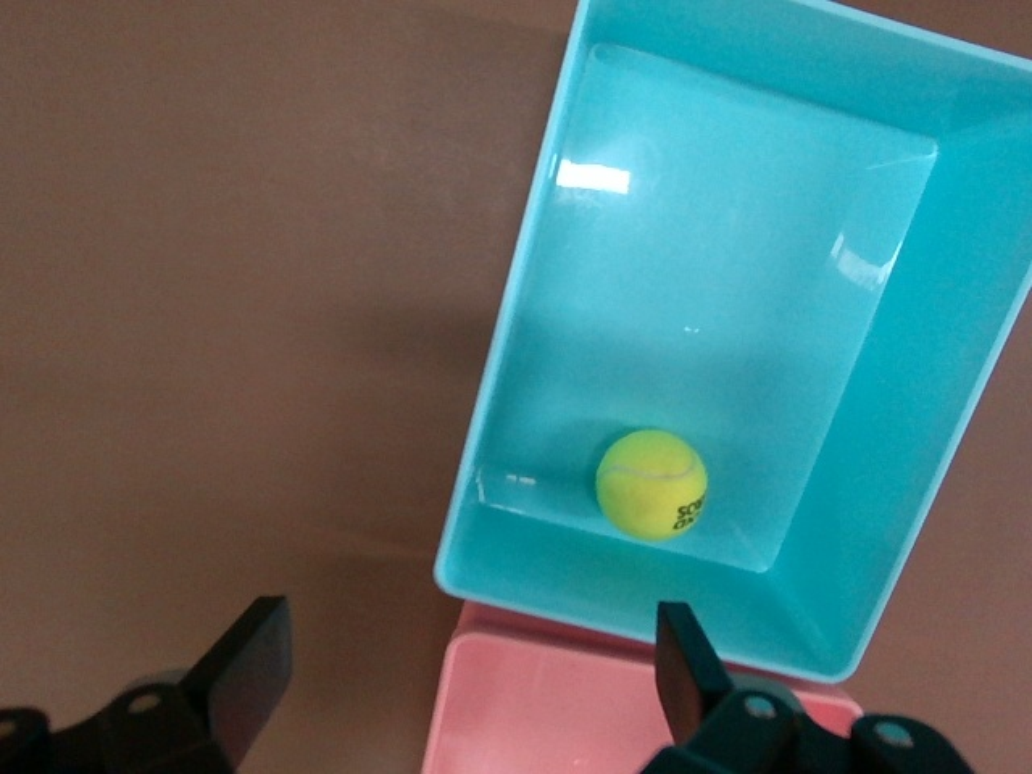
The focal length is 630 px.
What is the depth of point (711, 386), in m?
0.409
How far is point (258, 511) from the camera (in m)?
0.426
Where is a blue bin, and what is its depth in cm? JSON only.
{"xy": [734, 258], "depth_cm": 39.0}
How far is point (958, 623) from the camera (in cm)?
45.0
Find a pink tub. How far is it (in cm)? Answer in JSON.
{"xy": [597, 711], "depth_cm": 46.2}
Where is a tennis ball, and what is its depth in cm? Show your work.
Pixel: (652, 484)
Edges: (594, 486), (707, 486)
Apparent size = 707 - 594 = 113 px
Real size ~ 6.7 cm
Distance = focal length * real size / apparent size = 630 * 6.7 / 113 = 37.4 cm
